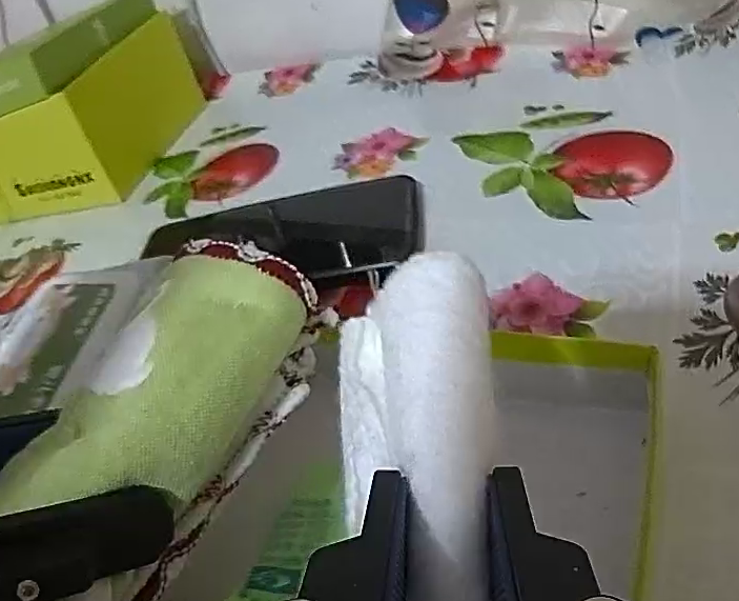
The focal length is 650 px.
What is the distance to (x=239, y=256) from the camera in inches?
6.51

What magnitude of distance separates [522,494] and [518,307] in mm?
168

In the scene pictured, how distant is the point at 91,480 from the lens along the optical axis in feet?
0.427

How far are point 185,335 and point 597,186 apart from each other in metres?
0.236

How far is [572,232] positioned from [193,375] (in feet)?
0.678

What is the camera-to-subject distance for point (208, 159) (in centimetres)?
45.8

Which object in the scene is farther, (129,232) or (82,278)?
(129,232)

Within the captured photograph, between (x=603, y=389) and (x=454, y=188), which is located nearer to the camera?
(x=603, y=389)

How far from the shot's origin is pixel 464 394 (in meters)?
0.125

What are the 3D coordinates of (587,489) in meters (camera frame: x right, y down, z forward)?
(0.070, 0.061, 0.195)

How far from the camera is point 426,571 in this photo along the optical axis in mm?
107

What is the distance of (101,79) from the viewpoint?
42.3 cm

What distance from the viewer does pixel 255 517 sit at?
222 millimetres

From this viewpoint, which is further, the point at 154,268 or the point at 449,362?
the point at 154,268

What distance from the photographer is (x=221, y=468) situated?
0.147m

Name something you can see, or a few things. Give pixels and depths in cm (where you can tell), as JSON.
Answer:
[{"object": "lime-edged tray", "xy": [642, 406]}, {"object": "rolled white towel", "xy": [432, 363], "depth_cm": 13.0}]

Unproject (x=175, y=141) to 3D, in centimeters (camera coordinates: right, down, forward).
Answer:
(-16.1, -12.9, 50.3)

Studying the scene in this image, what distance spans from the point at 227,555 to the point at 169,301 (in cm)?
10.5
